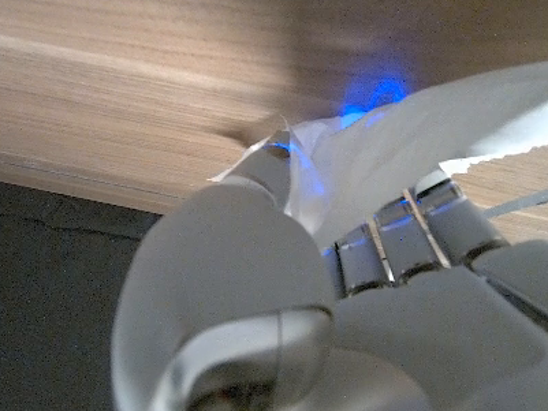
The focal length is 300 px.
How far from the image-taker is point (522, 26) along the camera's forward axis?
0.10 m

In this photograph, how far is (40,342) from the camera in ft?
2.87

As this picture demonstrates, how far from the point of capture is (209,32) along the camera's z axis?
136 mm

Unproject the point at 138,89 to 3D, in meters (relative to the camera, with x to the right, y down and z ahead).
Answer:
(-0.086, -0.068, 0.199)

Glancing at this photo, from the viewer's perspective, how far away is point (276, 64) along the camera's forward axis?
14.7cm

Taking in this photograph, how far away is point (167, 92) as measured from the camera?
194 millimetres

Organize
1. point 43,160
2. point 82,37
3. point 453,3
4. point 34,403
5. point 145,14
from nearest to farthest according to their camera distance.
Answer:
point 453,3 → point 145,14 → point 82,37 → point 43,160 → point 34,403

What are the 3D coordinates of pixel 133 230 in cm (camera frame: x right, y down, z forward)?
(-39.4, 6.5, 87.1)

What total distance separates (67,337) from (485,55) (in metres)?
1.07

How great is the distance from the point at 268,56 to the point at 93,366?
0.98m

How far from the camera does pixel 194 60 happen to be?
0.520ft

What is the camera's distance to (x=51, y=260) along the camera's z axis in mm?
894

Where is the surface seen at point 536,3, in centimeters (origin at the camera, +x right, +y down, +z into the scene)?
(8.2, -5.8, 9.2)

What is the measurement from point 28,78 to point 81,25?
10.2 cm

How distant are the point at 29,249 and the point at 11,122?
753 millimetres

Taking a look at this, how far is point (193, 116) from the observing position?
21.9cm

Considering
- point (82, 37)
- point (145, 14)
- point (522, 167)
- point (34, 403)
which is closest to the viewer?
point (145, 14)

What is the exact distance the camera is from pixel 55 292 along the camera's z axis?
884 millimetres

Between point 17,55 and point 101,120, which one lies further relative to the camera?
point 101,120

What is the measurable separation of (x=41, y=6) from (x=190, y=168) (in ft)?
0.67

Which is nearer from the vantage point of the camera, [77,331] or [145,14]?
[145,14]

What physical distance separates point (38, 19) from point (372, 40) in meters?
0.16

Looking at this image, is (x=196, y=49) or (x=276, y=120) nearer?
(x=196, y=49)
